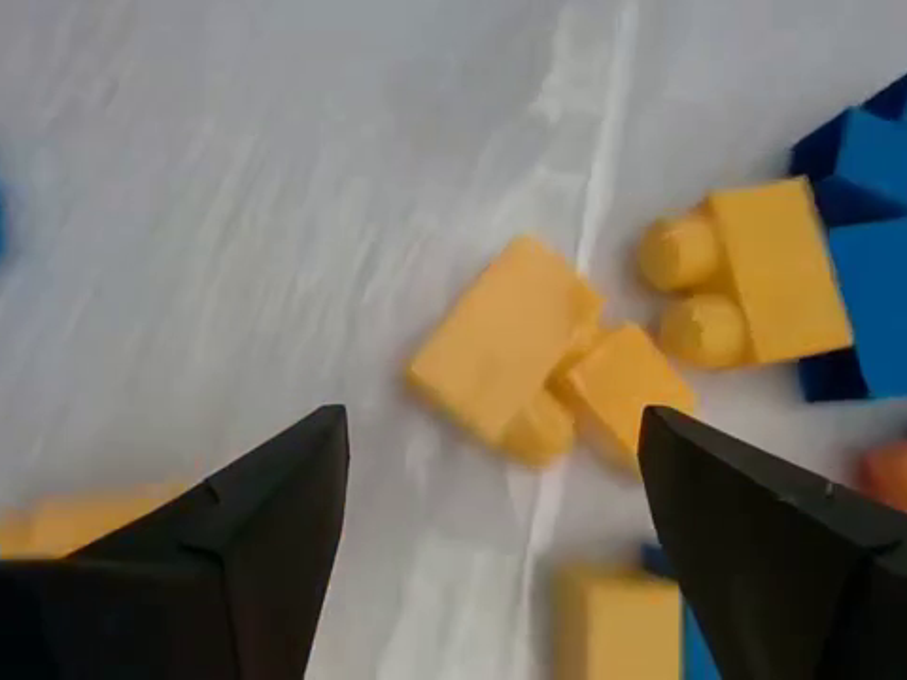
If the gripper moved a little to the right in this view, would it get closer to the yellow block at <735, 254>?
Yes.
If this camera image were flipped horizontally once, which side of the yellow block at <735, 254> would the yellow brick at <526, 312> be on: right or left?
Right.
